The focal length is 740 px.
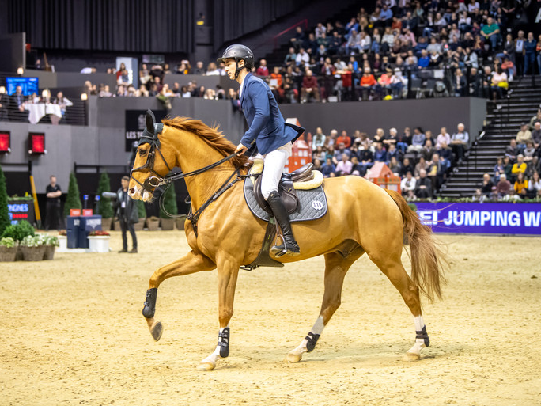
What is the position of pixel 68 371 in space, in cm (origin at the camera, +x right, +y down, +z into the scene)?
(-193, 161, 704)

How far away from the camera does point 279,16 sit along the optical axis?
41907mm

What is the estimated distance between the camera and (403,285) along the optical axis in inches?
309

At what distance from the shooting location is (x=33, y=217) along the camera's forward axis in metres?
28.2

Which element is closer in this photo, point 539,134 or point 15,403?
point 15,403

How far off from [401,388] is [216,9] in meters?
36.3

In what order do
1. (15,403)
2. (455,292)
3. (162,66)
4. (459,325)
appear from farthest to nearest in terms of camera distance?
(162,66)
(455,292)
(459,325)
(15,403)

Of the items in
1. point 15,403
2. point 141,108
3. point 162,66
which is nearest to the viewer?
point 15,403

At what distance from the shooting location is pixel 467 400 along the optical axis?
230 inches

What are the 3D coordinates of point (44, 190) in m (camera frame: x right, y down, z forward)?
(-9.21, -0.52, 30.01)

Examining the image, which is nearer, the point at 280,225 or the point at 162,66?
the point at 280,225

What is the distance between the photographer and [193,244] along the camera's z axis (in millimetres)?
7643

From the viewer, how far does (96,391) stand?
6.27 m

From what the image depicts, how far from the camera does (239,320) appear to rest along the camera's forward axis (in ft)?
32.8

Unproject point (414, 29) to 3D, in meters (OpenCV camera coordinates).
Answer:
(6.54, -7.89, 33.58)

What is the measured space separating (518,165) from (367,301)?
15494 millimetres

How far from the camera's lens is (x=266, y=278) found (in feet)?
49.1

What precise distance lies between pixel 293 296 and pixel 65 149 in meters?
20.7

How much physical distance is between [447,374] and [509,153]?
21075mm

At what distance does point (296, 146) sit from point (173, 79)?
1047 cm

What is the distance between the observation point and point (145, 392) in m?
6.20

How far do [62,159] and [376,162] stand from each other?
42.5 feet

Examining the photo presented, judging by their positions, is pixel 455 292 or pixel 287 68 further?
pixel 287 68
